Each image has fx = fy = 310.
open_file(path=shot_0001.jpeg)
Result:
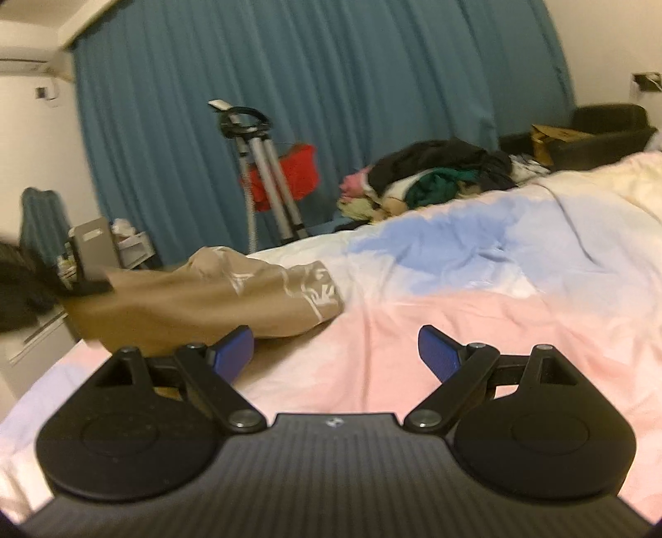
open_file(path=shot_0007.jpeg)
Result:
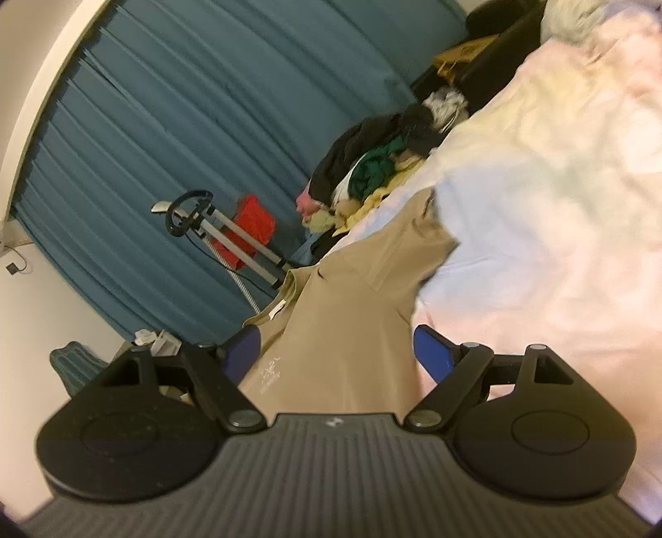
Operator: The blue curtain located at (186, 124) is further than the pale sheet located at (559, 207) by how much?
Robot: 1.16 metres
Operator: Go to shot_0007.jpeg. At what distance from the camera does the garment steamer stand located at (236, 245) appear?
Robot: 1.26 metres
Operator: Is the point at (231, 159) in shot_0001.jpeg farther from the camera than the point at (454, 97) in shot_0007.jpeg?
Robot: yes
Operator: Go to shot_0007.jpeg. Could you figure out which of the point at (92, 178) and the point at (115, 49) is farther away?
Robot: the point at (92, 178)
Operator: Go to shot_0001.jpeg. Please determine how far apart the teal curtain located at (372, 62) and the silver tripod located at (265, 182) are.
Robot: 0.88 metres
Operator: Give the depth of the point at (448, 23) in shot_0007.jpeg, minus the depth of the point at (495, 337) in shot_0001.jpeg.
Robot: 1.03 metres
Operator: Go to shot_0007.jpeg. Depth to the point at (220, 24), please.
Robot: 1.18 metres
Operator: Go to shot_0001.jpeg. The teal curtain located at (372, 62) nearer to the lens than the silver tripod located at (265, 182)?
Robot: no
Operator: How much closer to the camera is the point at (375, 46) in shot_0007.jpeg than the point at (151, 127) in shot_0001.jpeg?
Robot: 0.23 metres
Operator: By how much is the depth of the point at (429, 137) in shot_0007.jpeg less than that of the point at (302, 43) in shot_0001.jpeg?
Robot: 0.30 metres
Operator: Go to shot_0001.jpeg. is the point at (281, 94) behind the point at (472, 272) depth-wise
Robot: yes
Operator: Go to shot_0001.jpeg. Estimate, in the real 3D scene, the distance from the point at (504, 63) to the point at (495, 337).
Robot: 1.69 metres
